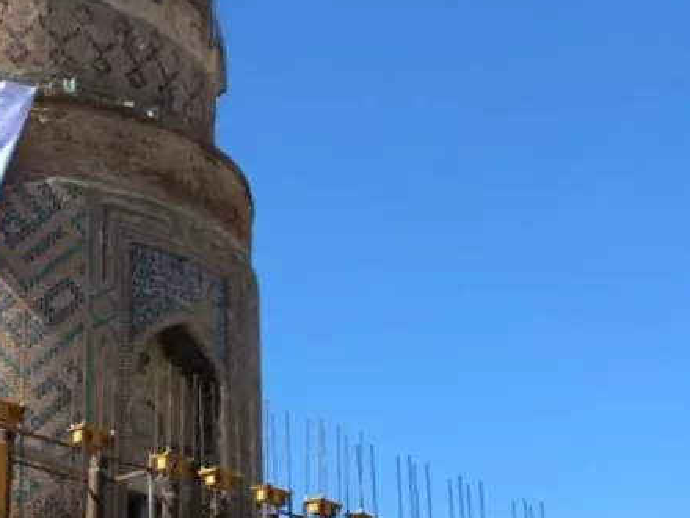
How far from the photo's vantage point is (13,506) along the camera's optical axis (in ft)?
63.4

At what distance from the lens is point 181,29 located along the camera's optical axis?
24552 millimetres

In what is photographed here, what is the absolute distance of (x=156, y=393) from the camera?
21.6 meters

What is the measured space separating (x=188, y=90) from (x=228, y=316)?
3.32m

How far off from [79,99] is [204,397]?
384cm

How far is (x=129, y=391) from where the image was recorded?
20921mm

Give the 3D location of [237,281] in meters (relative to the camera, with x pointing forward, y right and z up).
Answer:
(23.33, -1.33, -0.28)

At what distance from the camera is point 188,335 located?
22.1 m

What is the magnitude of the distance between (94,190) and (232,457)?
356cm

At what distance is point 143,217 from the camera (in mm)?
21949

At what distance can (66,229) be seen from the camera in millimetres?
21096

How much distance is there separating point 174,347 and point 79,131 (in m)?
2.80

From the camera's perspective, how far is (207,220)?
75.9ft

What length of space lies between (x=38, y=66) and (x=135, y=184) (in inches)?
74.1

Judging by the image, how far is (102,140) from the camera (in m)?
22.1

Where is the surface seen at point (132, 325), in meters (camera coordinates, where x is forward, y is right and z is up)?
(21.23, -2.41, -0.75)

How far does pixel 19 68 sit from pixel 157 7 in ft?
8.09

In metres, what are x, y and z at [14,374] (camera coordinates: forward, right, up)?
(20.06, -3.57, -1.24)
